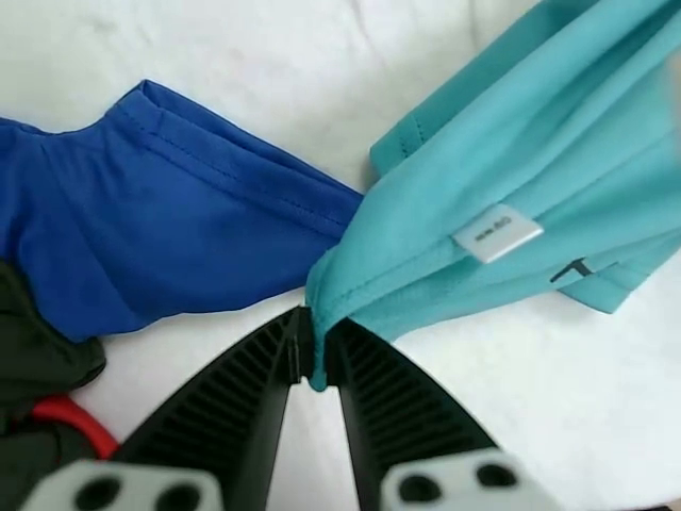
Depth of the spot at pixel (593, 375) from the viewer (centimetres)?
18.5 cm.
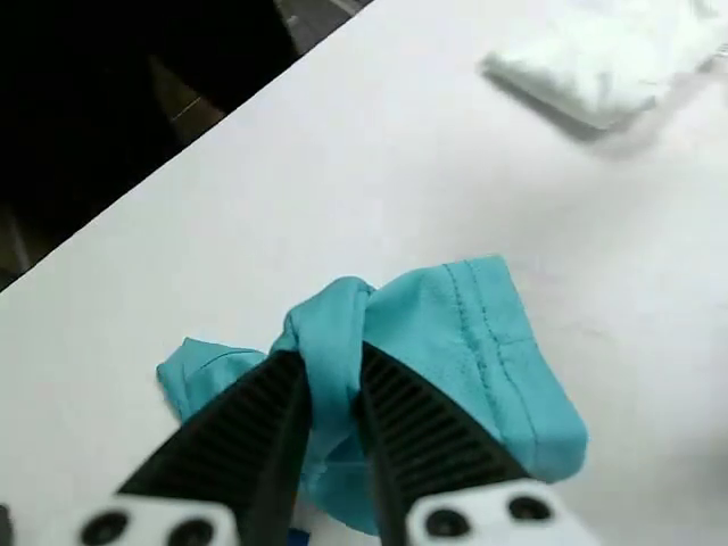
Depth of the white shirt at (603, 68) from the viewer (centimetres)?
39.9 cm.
